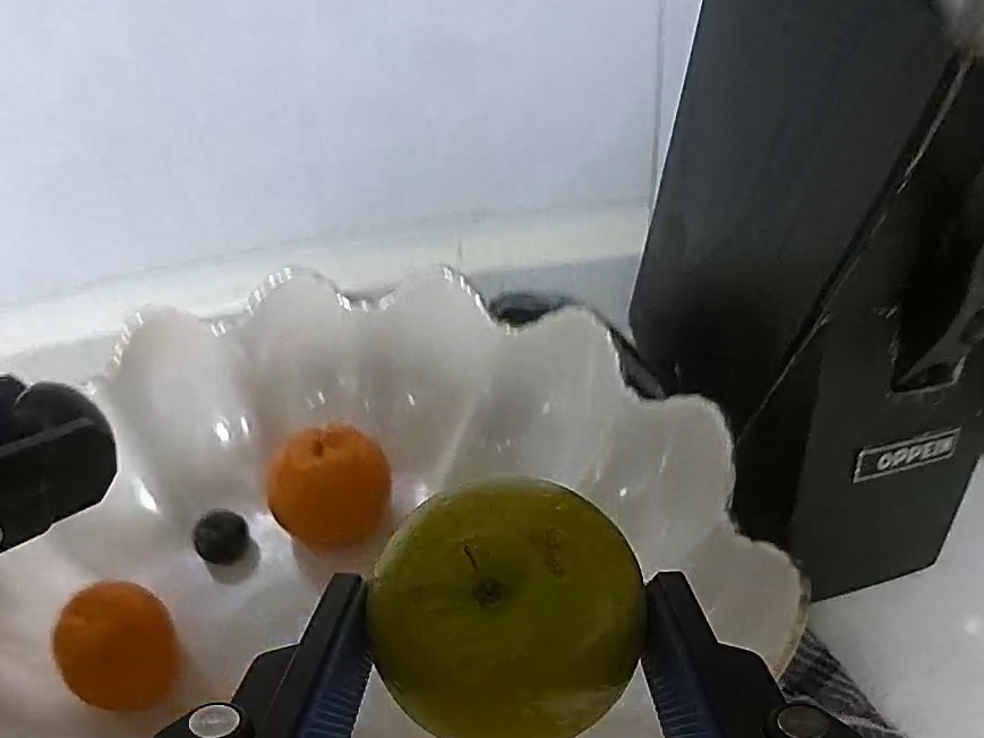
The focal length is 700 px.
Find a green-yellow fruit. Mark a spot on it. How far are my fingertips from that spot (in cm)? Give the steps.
Where the fingertips would meet: pixel (513, 592), depth ~ 12.9 cm
Green-yellow fruit: pixel (506, 593), depth ~ 10.2 cm
Ahead = object depth - fingertip depth = 10.2 - 12.9 = -2.7 cm
Right of the fingertips ~ -0.1 cm
Down from the fingertips ~ -0.8 cm
Straight-line distance = sqrt(ahead**2 + right**2 + down**2) = sqrt((-2.7)**2 + (-0.1)**2 + (-0.8)**2) = 2.8 cm
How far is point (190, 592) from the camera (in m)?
0.24
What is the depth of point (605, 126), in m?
0.30
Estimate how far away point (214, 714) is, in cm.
7.4
